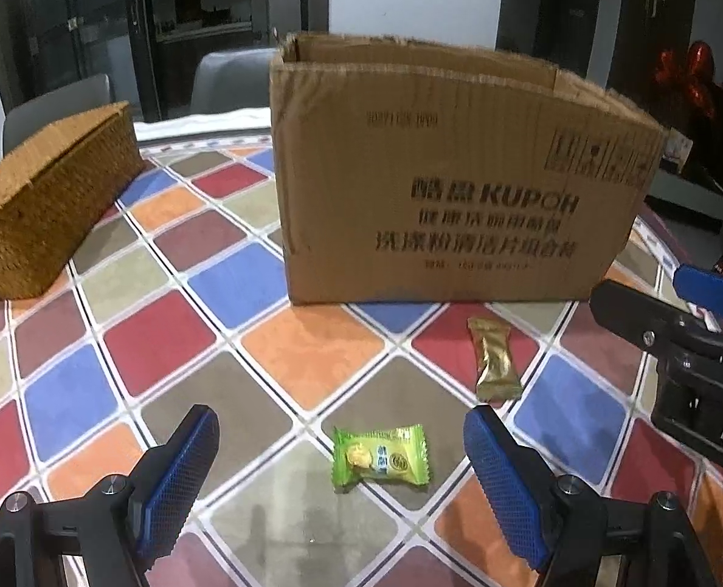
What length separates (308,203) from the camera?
0.604ft

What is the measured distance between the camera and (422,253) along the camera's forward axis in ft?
0.70

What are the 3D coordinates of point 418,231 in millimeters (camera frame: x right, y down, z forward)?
(31, -34, 203)

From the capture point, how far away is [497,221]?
7.85 inches

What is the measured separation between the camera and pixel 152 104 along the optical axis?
4.067ft

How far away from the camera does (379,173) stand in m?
0.17

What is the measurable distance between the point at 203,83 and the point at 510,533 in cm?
72.0

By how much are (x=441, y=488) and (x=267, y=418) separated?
3.77 inches

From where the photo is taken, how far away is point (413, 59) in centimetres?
25.3

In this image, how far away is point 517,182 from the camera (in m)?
0.18

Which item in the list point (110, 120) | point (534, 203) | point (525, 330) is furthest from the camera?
point (110, 120)

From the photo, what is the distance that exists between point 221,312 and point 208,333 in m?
0.02

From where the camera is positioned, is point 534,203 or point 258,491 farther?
point 534,203

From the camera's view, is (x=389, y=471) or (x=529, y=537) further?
(x=389, y=471)

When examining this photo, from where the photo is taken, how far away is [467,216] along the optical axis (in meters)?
0.20

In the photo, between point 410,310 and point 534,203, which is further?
point 410,310

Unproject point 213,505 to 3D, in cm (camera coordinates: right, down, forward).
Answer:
(-6.9, 10.0, 14.7)

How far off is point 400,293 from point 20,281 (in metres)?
0.31

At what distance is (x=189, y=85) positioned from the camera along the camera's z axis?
272.4 centimetres

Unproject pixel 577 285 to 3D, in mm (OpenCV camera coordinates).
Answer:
(159, -7, 244)

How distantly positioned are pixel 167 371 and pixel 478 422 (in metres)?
0.18

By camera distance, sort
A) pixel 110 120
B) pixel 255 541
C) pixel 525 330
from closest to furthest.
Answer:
pixel 255 541 < pixel 525 330 < pixel 110 120

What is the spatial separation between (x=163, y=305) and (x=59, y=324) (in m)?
0.09
